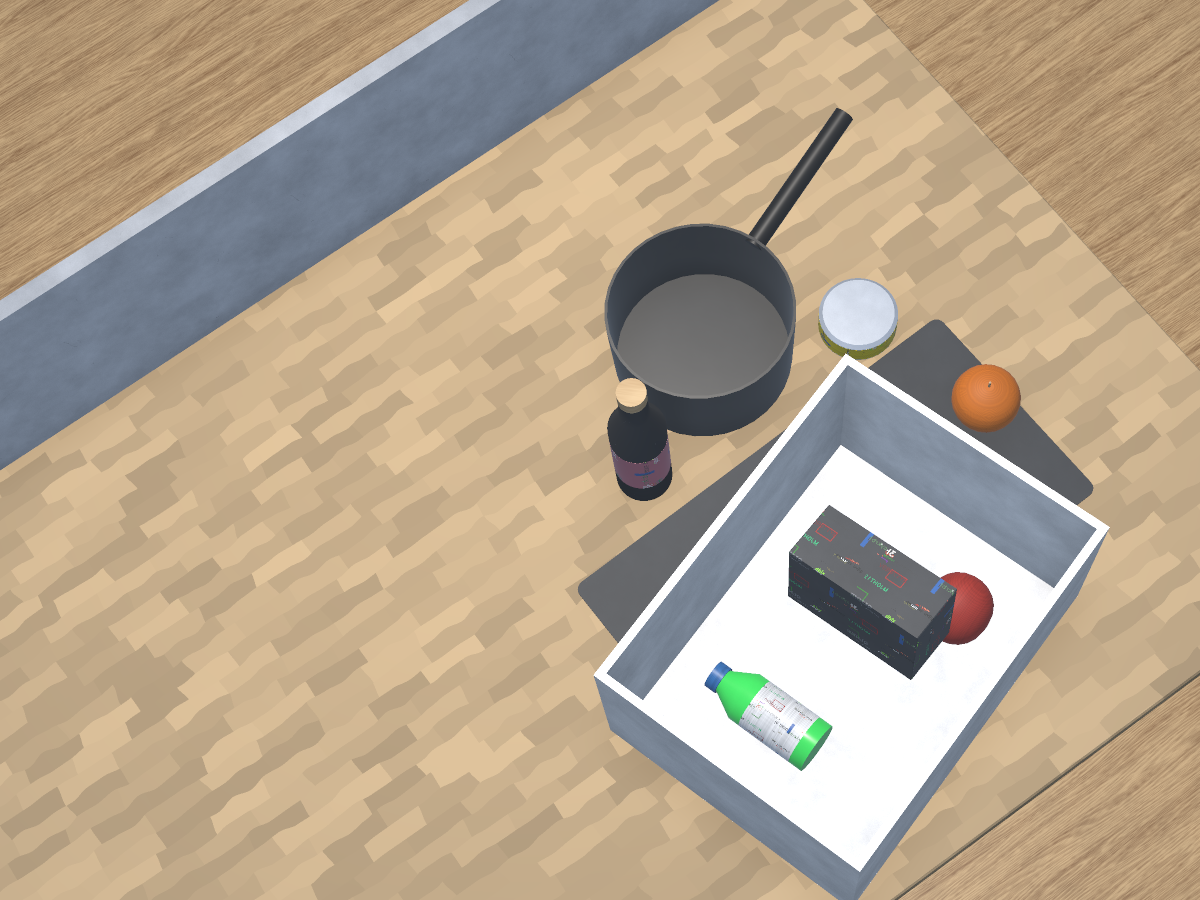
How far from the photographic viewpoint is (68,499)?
228.3cm

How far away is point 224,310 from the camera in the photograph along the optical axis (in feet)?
7.617

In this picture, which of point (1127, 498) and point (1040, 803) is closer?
point (1127, 498)

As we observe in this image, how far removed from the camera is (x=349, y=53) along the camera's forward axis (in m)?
3.309

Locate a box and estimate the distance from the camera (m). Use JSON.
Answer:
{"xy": [870, 591], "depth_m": 1.990}

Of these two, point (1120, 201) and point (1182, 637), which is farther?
point (1120, 201)

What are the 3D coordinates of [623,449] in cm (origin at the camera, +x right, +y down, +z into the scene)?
(2.4, -0.1, 210.2)

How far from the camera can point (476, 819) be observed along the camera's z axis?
2124 mm

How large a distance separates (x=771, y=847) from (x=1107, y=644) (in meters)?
0.404

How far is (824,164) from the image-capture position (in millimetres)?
2359

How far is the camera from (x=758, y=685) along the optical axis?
209.4cm

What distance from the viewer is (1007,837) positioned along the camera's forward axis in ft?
9.176

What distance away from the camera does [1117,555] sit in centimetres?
217.2

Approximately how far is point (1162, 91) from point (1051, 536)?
135.7 cm

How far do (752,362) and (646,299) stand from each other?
139 mm

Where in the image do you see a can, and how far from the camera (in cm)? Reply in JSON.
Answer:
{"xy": [858, 318], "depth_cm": 225.0}

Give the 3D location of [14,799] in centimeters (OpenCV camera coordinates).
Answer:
(-60.5, 36.1, 216.8)

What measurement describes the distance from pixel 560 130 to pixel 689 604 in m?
0.630

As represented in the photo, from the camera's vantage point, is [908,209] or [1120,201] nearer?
[908,209]
